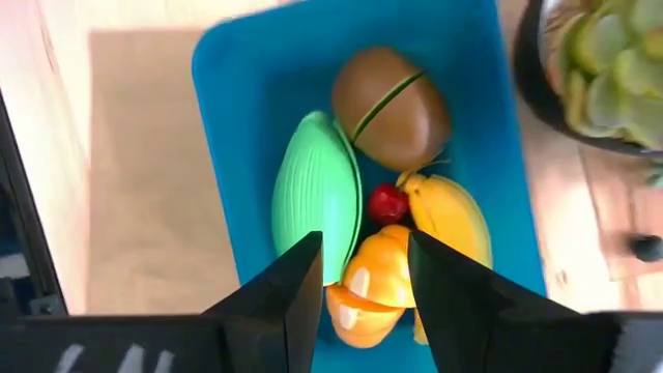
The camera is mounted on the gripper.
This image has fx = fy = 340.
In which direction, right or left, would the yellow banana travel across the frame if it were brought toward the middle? Left
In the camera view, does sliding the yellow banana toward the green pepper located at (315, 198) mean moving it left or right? Left
